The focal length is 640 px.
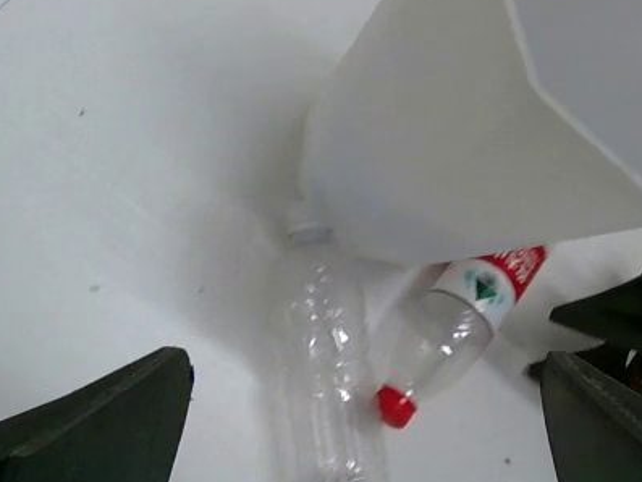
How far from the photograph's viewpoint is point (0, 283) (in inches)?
16.28

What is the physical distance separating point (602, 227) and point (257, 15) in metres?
0.342

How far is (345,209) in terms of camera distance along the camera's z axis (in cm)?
44.3

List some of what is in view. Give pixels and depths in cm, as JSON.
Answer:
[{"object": "bin", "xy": [527, 109], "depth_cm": 23.9}]

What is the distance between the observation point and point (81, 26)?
46.8 cm

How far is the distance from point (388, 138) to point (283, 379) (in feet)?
0.683

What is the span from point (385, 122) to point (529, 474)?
357 mm

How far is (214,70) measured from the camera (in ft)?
1.632

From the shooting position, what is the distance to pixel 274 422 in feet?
1.494

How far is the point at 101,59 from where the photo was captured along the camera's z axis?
18.42 inches

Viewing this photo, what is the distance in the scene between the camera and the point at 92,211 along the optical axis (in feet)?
1.455

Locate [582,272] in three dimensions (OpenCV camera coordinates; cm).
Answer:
(25.4, 3.0, 59.3)

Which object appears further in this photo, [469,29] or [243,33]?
[243,33]

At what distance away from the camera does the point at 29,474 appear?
0.087 metres

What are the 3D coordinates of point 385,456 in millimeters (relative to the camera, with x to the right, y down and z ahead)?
(46, 155, 442)

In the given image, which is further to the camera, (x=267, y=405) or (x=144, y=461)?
(x=267, y=405)

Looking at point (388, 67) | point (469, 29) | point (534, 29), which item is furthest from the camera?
point (534, 29)

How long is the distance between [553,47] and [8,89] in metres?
0.360
